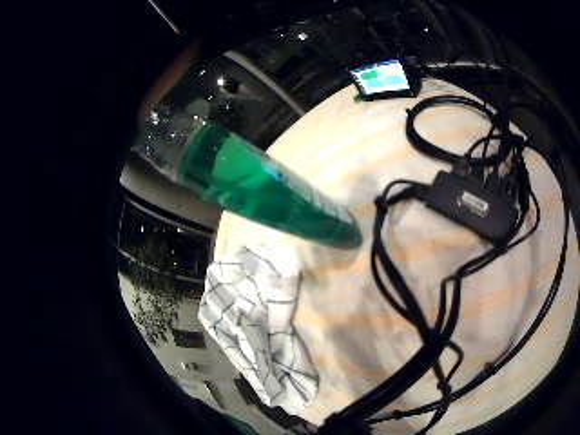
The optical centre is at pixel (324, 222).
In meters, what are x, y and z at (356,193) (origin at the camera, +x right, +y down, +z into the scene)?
(0.044, -0.040, 0.184)

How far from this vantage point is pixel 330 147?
0.25 meters

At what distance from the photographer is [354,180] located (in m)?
0.19

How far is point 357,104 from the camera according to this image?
0.837 feet

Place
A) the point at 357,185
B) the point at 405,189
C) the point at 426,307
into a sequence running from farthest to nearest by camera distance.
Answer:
the point at 357,185, the point at 405,189, the point at 426,307

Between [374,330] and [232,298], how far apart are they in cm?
31.2

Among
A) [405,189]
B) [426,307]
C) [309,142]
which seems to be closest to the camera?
[426,307]

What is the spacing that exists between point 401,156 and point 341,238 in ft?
0.45

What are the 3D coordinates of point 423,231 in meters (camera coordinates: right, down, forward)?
(0.099, 0.009, 0.119)

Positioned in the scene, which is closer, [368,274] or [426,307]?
[426,307]

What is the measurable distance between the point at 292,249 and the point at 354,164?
171mm

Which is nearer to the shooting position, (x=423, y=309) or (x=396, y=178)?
(x=423, y=309)

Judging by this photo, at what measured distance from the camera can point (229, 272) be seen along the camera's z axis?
27.1cm

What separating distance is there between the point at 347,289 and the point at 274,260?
14.8 centimetres

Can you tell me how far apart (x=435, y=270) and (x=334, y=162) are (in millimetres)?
220

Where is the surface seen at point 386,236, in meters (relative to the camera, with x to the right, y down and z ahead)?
(0.068, 0.016, 0.141)

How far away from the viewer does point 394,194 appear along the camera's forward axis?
0.456ft

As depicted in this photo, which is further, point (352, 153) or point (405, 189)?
point (352, 153)

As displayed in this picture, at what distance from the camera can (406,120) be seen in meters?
0.15

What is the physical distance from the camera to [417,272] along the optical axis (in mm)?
110

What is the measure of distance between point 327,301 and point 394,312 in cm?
8.2

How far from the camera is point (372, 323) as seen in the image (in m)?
0.12

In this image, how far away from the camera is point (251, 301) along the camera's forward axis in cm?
23.8
